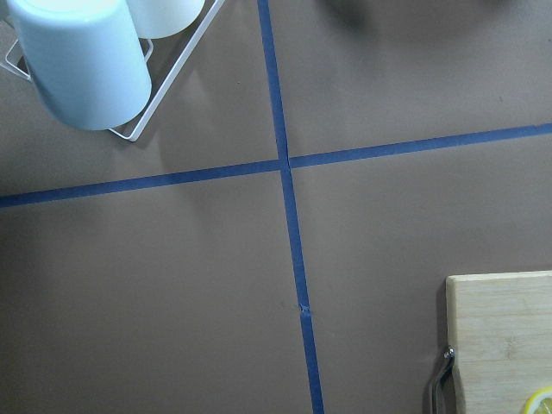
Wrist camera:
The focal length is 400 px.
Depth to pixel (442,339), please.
36.5 cm

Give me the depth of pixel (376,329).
36.5 cm

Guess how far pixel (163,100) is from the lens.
36.2 cm

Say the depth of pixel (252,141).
36.4 cm

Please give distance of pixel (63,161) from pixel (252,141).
17.1 cm

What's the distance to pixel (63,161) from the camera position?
36.1 cm

